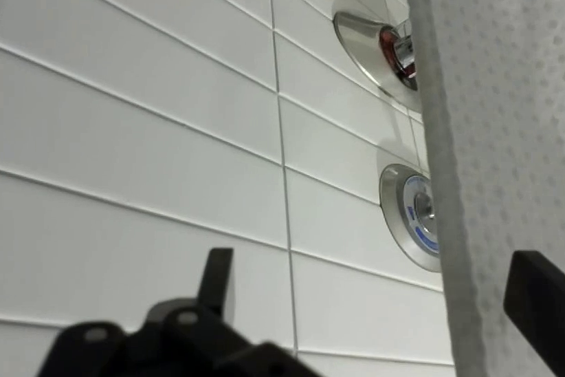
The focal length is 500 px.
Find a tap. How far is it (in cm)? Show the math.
Location: (412, 215)
Edges: (400, 164), (417, 266)
Size in the image = sqrt((417 - 400)^2 + (266 - 164)^2) = 103 px
Physical size ≈ 11.3 cm
Depth = focal length * physical size / size in the image = 500 * 11.3 / 103 = 54.9 cm
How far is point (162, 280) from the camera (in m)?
0.299
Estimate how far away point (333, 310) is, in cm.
39.4
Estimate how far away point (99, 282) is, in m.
0.272
